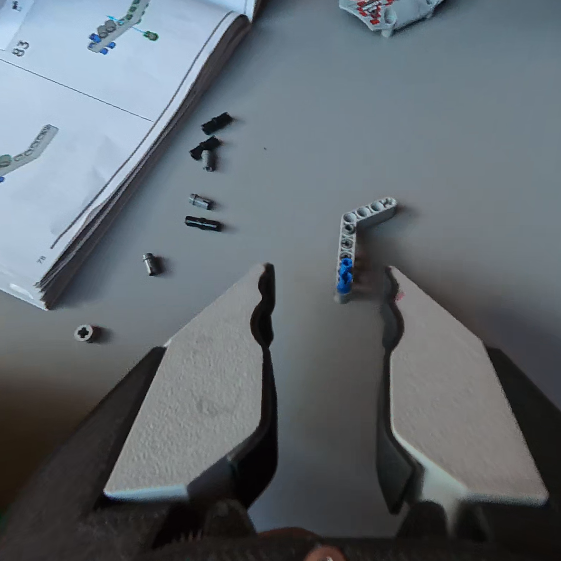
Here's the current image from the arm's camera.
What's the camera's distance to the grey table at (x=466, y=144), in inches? Around 8.2 inches
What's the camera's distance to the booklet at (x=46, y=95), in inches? Around 8.9 inches
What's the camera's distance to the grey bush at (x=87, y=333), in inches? Around 7.1 inches
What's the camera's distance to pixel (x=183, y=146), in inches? Around 8.6 inches
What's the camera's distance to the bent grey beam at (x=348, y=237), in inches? Around 6.9 inches
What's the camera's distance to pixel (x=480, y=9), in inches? Around 9.7 inches
